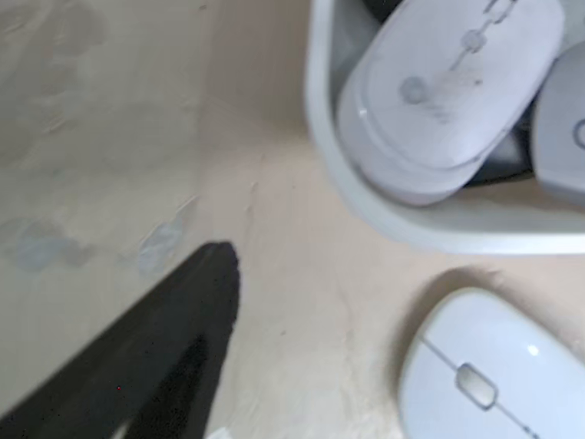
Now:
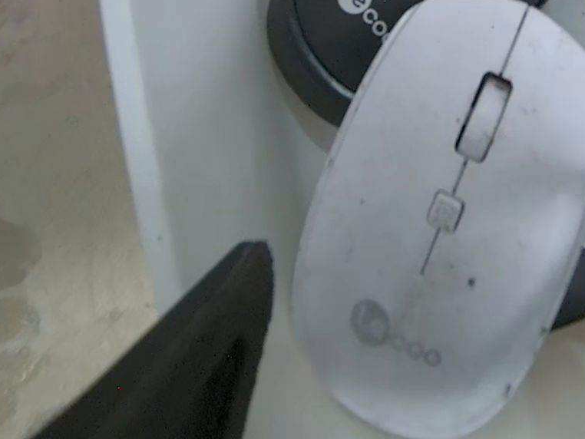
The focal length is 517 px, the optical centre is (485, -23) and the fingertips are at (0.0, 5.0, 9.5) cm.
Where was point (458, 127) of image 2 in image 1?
[487, 4]
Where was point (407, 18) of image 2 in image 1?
out of view
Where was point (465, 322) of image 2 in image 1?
[468, 104]
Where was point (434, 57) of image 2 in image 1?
out of view
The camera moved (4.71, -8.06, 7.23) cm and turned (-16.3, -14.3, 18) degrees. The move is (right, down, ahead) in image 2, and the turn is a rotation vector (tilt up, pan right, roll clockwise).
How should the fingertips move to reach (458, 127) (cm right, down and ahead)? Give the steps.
In image 1: (487, 4)
Lens distortion: small
With the camera's turn undone = (487, 4) rotated by (16.3, 14.3, -18) degrees = (604, -169)
Disparity in y = -169 - 127 = -296 px
Pixels from centre = -169 - (-23) = -146 px
Depth = (focal length · move down - pixels from centre · move ahead) / disparity = (517 · (-8.06) - (-146) · 7.23) / (-296) = (-4167.02 - (-1055.58)) / (-296) = -3111.44 / (-296) = 10.5 cm
Right of the camera ≈ -0.5 cm
Down from the camera ≈ 2.9 cm
Offset = (right, down, depth) - fingertips = (-0.5, 2.9, 10.5) - (0.0, 5.0, 9.5) = (-0.5, -2.1, 1.0) cm
Between the fingers? no
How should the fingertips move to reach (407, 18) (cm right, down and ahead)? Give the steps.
In image 1: out of view, so can't triangulate
Depth by eye ≈ 11.9 cm
Right of the camera = (x - centre x) · depth / focal length = (407 - 485) · 11.9 / 517 = -1.8 cm
Down from the camera = (y - centre y) · depth / focal length = (18 - (-23)) · 11.9 / 517 = 0.9 cm
Offset = (right, down, depth) - fingertips = (-1.8, 0.9, 11.9) - (0.0, 5.0, 9.5) = (-1.8, -4.1, 2.4) cm
Between the fingers? no
